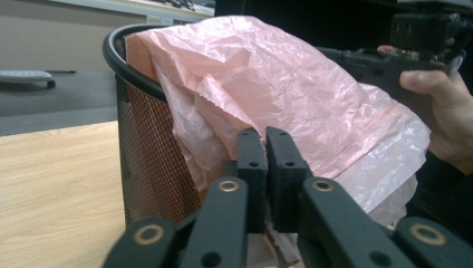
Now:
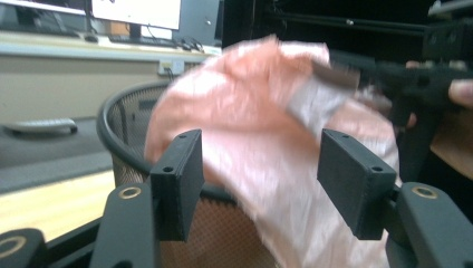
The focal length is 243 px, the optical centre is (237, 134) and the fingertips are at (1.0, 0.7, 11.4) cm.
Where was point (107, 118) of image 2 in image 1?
[113, 45]
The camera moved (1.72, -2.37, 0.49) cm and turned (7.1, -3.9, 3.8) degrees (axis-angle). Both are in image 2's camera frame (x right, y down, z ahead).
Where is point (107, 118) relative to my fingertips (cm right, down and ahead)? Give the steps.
In image 1: (113, 45)
Lens distortion: small
With the camera's turn undone = (113, 45) rotated by (-7.1, 3.9, -3.8) degrees = (133, 87)
Parallax in y = 87 - 118 = -31 px
Pixels from centre = 87 - 134 = -47 px
Depth = (focal length · move down - pixels from centre · move ahead) / parallax = (243 · (-2.37) - (-47) · 0.49) / (-31) = (-575.91 - (-23.03)) / (-31) = -552.88 / (-31) = 17.8 cm
Right of the camera = (x - centre x) · depth / focal length = (107 - 237) · 17.8 / 243 = -9.5 cm
Down from the camera = (y - centre y) · depth / focal length = (118 - 134) · 17.8 / 243 = -1.2 cm
From the fingertips = (right, down, depth) - fingertips = (-9.5, -1.2, 17.8) - (1.0, 0.7, 11.4) = (-10.5, -1.9, 6.4) cm
Is that point where the fingertips would close? no
